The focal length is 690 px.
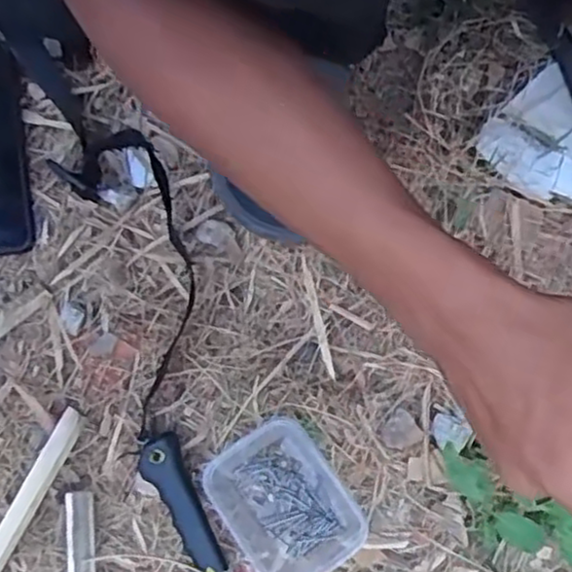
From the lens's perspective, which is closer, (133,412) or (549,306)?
(549,306)

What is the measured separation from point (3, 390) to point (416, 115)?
1.268ft

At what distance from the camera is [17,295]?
21.94 inches

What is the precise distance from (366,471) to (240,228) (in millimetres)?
214

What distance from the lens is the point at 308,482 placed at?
19.67 inches

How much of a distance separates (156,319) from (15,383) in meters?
0.116

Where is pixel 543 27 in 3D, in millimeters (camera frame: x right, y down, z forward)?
(207, -205, 571)

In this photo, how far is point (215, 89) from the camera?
0.956 feet

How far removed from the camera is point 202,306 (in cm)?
54.6

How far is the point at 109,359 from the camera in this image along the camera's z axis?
0.541 metres

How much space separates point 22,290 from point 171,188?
143mm

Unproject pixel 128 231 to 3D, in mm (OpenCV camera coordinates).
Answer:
(-126, -42, 567)

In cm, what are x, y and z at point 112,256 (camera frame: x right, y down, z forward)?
(-13.9, -2.2, 56.3)

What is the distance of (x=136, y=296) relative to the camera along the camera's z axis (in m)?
0.548

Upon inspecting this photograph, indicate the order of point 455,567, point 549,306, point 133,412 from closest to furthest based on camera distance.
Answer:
point 549,306 → point 455,567 → point 133,412

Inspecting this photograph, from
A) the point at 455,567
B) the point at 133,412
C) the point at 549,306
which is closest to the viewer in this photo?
the point at 549,306

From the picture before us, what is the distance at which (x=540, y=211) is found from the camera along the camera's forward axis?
1.731ft

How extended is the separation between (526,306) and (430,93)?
1.050 feet

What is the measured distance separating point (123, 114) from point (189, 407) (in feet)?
0.820

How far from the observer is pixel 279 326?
1.762 ft

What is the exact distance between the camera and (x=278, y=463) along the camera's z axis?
50.4 centimetres

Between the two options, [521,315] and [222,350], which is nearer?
[521,315]

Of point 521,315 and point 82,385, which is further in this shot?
point 82,385
